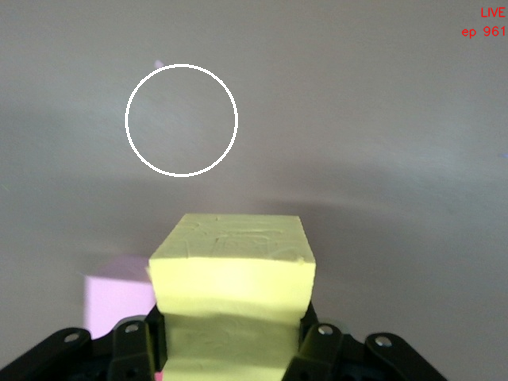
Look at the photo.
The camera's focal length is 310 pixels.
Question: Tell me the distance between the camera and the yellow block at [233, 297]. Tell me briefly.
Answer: 123 mm or so.

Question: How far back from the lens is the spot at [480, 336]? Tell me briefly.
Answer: I'd estimate 340 mm.

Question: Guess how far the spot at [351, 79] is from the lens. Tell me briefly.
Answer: Roughly 304 mm.

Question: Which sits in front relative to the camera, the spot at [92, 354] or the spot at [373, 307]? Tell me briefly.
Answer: That would be the spot at [92, 354].

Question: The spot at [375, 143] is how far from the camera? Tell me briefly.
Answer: Approximately 312 mm.

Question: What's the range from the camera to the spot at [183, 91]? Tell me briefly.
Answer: It's 306 mm away.

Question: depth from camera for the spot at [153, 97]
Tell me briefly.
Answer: Somewhere near 307 mm.

